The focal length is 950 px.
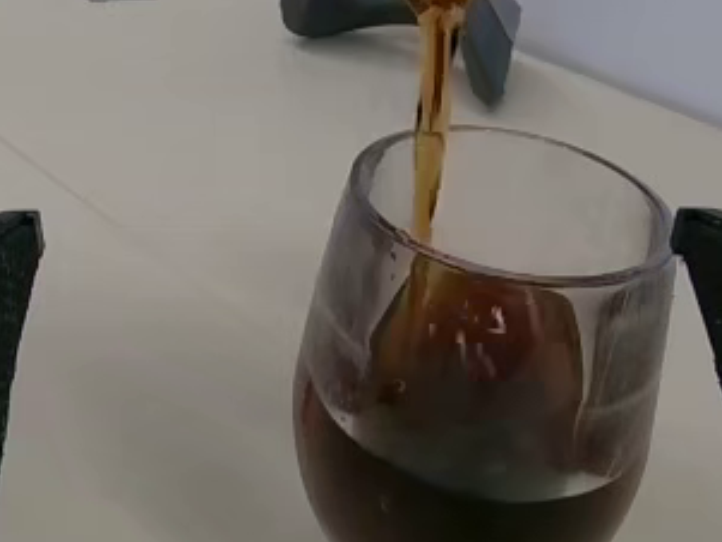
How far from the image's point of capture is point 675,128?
25.39 inches

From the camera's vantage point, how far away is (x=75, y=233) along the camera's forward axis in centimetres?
44.0

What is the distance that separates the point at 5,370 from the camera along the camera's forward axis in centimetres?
9.2

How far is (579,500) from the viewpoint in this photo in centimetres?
19.3

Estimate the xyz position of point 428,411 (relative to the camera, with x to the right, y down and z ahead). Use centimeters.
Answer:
(1.2, 2.6, 18.5)

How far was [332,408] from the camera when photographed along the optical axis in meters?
0.200

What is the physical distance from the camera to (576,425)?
186mm

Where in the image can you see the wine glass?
[480,380]

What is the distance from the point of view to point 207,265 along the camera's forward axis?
433 mm

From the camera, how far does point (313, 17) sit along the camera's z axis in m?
0.643

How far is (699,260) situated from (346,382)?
10.0 centimetres

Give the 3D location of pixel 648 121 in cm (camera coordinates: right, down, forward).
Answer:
(19.2, -10.1, 65.0)
